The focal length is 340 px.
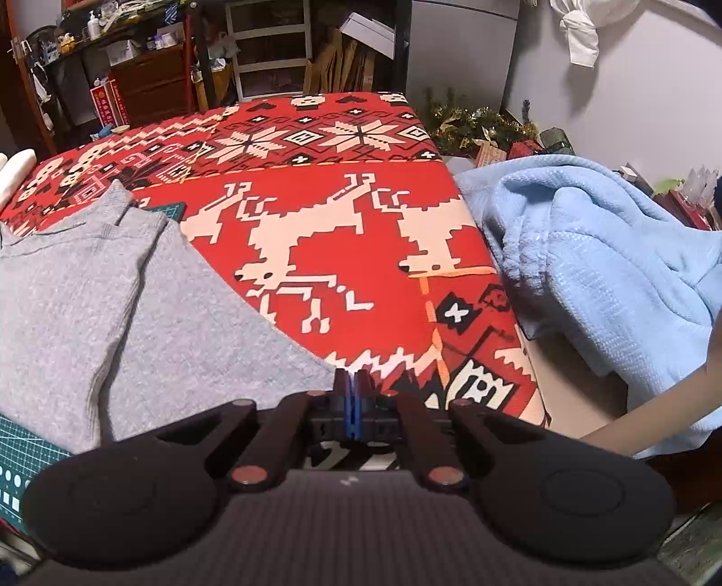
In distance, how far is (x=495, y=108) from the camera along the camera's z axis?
1425 mm

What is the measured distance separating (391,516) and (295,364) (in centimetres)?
13.9

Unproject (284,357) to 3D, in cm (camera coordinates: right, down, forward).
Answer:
(-3.5, 3.4, 18.3)

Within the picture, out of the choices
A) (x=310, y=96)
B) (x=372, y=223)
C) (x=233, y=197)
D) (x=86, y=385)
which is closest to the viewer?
(x=86, y=385)

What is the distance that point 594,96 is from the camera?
2.627ft

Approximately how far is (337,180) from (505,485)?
0.282 metres

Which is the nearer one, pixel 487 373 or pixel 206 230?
pixel 487 373

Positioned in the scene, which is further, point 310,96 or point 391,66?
point 391,66

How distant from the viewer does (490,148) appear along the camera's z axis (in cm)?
118.7

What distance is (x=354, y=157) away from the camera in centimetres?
31.6

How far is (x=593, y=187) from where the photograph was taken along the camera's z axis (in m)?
0.238

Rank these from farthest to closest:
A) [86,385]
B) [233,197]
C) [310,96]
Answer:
[310,96] → [233,197] → [86,385]

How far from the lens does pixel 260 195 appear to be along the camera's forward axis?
281mm

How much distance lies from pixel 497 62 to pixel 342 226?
63.82 inches

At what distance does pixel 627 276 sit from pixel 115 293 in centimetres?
38.2

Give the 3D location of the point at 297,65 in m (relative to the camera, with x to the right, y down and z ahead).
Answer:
(-0.288, -1.308, 1.550)

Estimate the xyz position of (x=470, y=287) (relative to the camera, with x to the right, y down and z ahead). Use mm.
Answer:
(81, -6, 213)

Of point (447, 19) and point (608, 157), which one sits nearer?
point (608, 157)

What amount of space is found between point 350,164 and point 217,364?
8.83 inches

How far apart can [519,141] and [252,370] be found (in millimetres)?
1386

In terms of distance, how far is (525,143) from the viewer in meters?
1.134

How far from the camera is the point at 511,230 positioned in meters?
0.252

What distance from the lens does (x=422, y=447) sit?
0.215 ft
